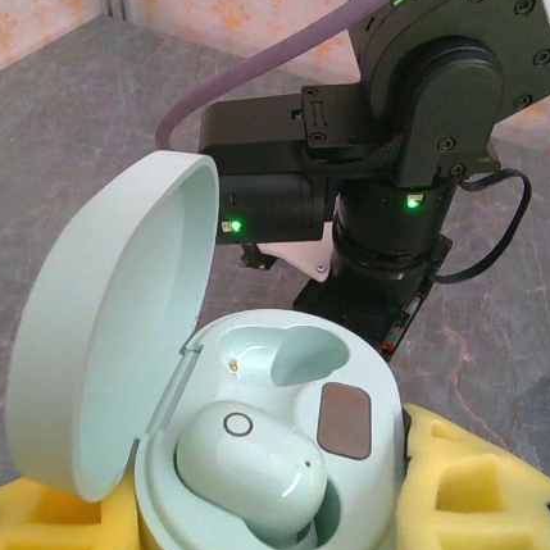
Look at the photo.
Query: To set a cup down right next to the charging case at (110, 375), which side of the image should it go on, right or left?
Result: Left.
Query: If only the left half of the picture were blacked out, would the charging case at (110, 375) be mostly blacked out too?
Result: Yes.
